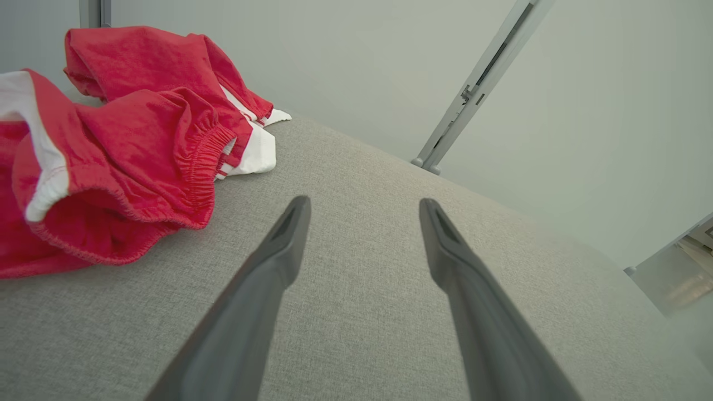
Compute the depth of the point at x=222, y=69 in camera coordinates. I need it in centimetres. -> Approximately 29.5 cm
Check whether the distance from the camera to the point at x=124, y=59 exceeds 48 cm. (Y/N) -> N
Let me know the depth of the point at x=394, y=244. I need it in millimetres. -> Approximately 300 mm
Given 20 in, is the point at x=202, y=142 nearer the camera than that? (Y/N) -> Y
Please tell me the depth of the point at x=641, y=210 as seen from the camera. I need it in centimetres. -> Approximately 92.2 cm
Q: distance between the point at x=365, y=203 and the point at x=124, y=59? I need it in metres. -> Approximately 0.273 m
